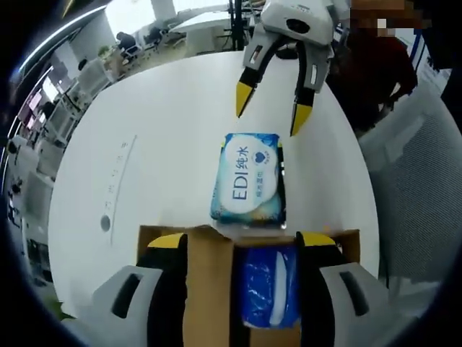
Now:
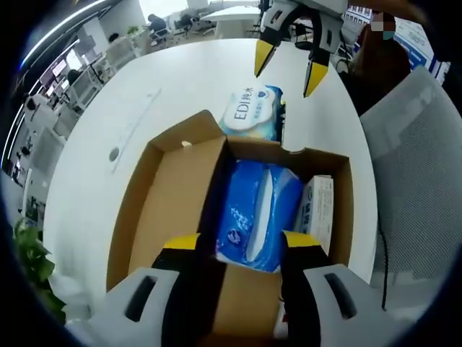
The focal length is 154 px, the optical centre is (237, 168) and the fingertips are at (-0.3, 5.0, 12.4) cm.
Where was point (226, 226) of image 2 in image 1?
[249, 305]
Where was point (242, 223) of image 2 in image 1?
[263, 303]
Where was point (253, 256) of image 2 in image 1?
[275, 321]
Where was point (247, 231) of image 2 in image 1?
[268, 308]
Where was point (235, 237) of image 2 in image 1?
[259, 312]
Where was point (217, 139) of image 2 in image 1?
[225, 247]
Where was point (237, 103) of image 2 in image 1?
[232, 174]
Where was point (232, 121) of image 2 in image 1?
[231, 203]
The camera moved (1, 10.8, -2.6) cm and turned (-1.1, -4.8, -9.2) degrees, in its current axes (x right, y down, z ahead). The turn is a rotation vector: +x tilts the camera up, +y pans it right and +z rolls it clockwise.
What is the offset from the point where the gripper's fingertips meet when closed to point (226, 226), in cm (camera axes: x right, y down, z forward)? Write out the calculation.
Same point in image 1: (249, 305)
Lens distortion: too large to triangulate
Depth ≈ 16.2 cm
Right of the camera ≈ -1.3 cm
Down from the camera ≈ 6.5 cm
Offset = (right, down, depth) - fingertips = (-1.3, 6.5, 16.2) - (-0.3, 5.0, 12.4) = (-1.0, 1.5, 3.8) cm
Would closing now pinch that exact spot? no
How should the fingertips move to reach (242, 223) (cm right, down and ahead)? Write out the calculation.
Same point in image 1: (263, 303)
Lens distortion: too large to triangulate
Depth ≈ 15.9 cm
Right of the camera ≈ 0.5 cm
Down from the camera ≈ 6.0 cm
Offset = (right, down, depth) - fingertips = (0.5, 6.0, 15.9) - (-0.3, 5.0, 12.4) = (0.8, 1.0, 3.5) cm
Would closing now pinch that exact spot? no
